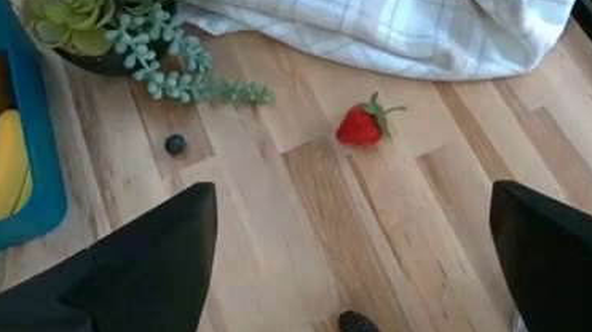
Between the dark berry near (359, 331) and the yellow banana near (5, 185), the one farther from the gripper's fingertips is the yellow banana.
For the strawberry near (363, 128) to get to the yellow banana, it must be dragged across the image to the left.
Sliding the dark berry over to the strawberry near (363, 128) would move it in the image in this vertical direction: up.
